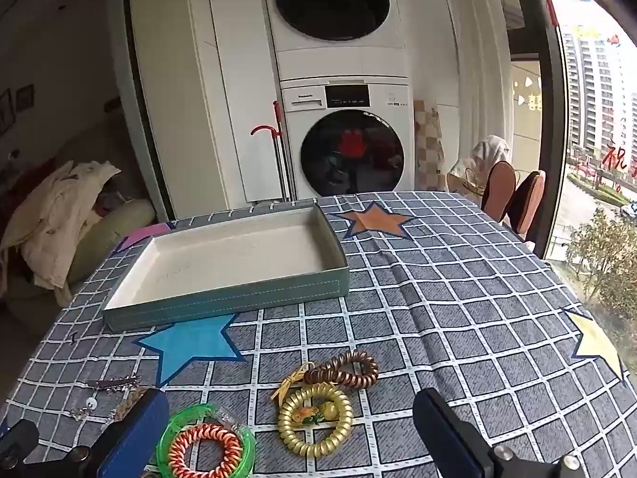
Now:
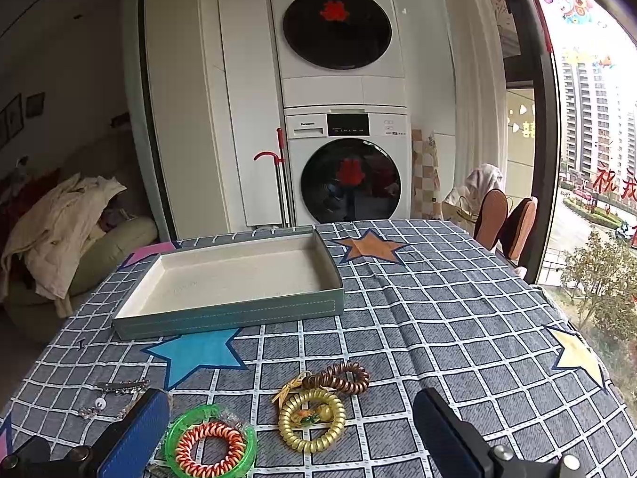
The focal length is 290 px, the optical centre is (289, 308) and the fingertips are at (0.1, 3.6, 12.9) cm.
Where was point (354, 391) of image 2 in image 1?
[361, 385]
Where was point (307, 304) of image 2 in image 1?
[309, 285]
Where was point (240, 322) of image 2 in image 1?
[237, 308]
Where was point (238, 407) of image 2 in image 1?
[235, 404]
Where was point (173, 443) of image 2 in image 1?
[166, 448]
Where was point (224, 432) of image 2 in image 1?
[219, 434]
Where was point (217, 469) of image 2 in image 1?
[212, 477]
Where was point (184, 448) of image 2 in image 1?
[177, 453]
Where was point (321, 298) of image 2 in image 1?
[324, 278]
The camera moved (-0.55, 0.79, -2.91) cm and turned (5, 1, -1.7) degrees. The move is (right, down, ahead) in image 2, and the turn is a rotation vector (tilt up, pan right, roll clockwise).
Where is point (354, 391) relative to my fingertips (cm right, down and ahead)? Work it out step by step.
In image 1: (361, 385)
Lens distortion: small
Corrected for the turn = (361, 385) rotated by (-5, -1, 1.7) degrees = (355, 415)
Disparity in y = 415 − 391 = 24 px
Pixels from centre = 415 − 308 = 107 px
Depth = (focal length × move down − pixels from centre × move ahead) / disparity = (290 × 0.79 − 107 × (-2.91)) / 24 = (229.1 − (-311.37)) / 24 = 540.47 / 24 = 22.5 cm
Right of the camera ≈ 5.2 cm
Down from the camera ≈ 6.7 cm
Offset = (right, down, depth) − fingertips = (5.2, 6.7, 22.5) − (0.1, 3.6, 12.9) = (5.1, 3.1, 9.6) cm
Between the fingers? no
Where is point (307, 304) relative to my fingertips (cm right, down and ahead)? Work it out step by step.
In image 1: (309, 285)
Lens distortion: small
Corrected for the turn = (309, 285) rotated by (-5, -1, 1.7) degrees = (304, 311)
Disparity in y = 311 − 304 = 7 px, too small to triangulate
Estimated depth ≈ 32.4 cm
Right of the camera = (x − centre x) × depth / focal length = (307 − 289) × 32.4 / 290 = 2.0 cm
Down from the camera = (y − centre y) × depth / focal length = (304 − 308) × 32.4 / 290 = -0.4 cm
Offset = (right, down, depth) − fingertips = (2.0, -0.4, 32.4) − (0.1, 3.6, 12.9) = (1.9, -4.0, 19.5) cm
Between the fingers? no
